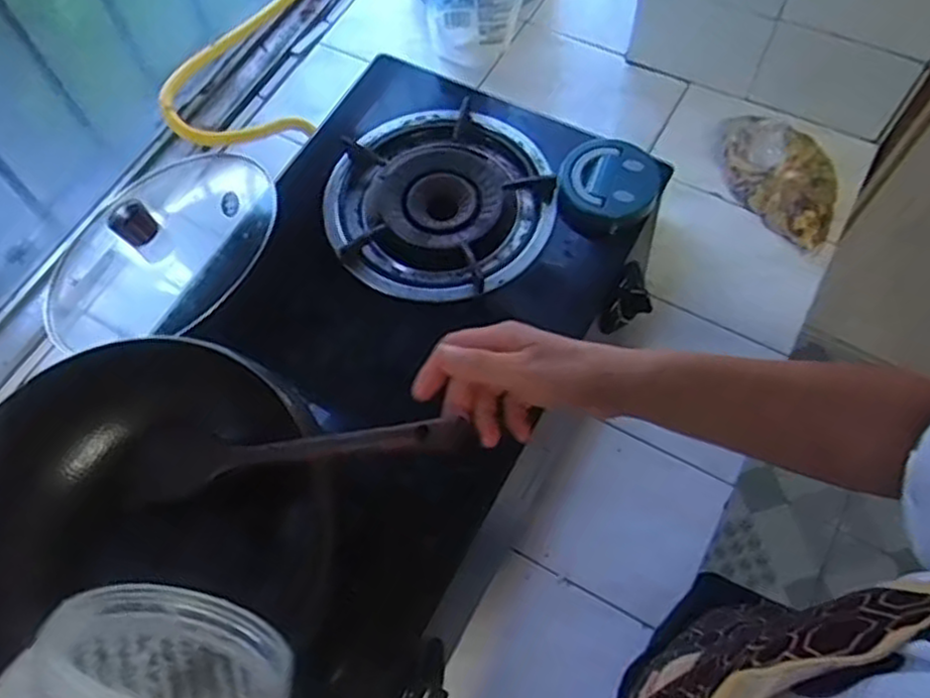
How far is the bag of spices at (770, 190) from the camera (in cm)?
77.6
